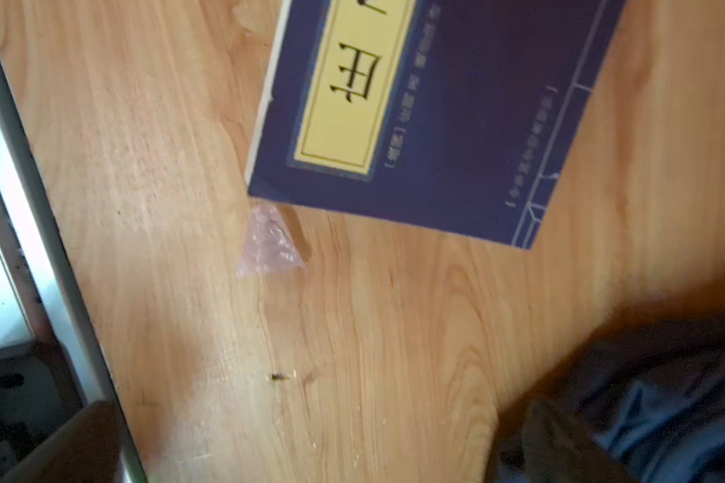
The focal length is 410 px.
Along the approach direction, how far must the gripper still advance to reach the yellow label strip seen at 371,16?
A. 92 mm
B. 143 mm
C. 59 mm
A
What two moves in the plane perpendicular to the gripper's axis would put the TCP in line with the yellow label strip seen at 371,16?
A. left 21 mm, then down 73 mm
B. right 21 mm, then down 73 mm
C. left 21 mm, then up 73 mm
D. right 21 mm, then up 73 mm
D
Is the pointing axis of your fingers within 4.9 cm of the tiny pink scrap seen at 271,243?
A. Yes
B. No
A
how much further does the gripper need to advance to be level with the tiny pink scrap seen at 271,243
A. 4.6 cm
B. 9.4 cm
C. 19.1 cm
B
